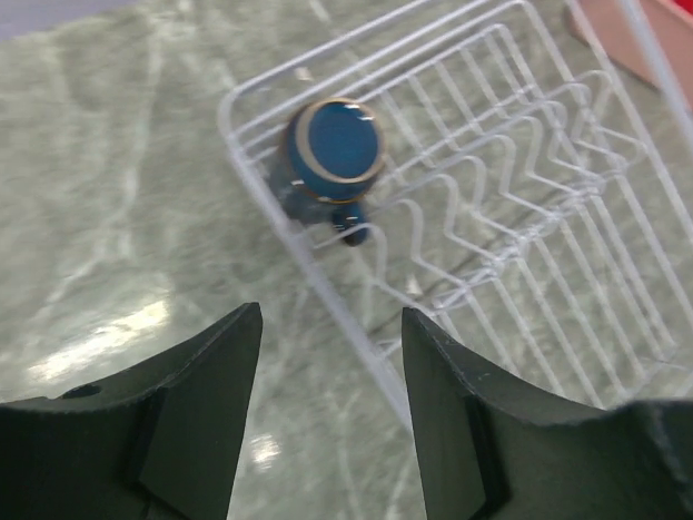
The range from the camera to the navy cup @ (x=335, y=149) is 24 cm.
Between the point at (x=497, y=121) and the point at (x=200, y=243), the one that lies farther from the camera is the point at (x=497, y=121).
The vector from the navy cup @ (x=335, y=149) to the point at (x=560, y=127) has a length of 30 cm.
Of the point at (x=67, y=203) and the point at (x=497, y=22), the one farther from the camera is the point at (x=497, y=22).
